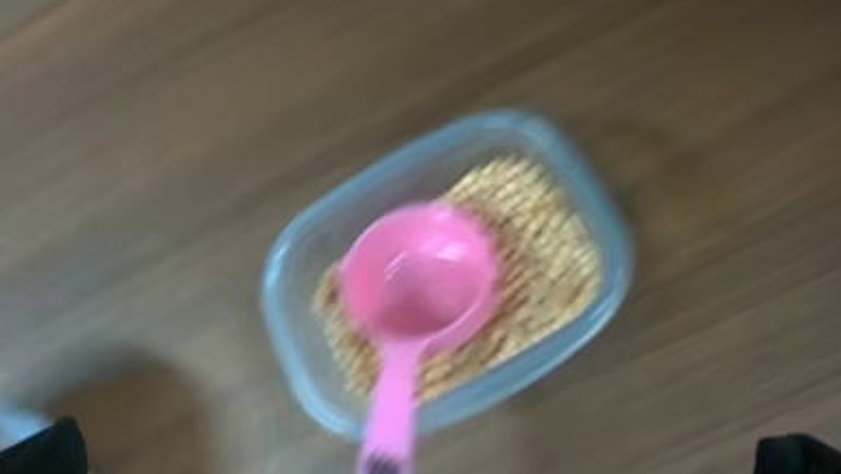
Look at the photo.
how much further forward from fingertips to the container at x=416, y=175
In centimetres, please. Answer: 24.6 centimeters.
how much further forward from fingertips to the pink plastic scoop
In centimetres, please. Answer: 24.2 centimeters.
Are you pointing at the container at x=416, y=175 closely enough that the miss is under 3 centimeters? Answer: Nope.
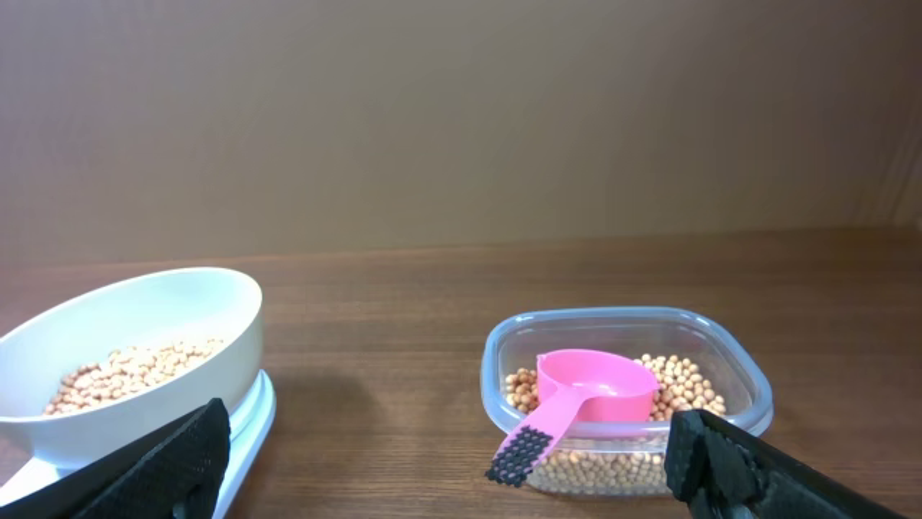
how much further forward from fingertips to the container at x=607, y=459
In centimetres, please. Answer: 11.6 centimeters.
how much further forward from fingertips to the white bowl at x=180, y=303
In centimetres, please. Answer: 25.5 centimeters.
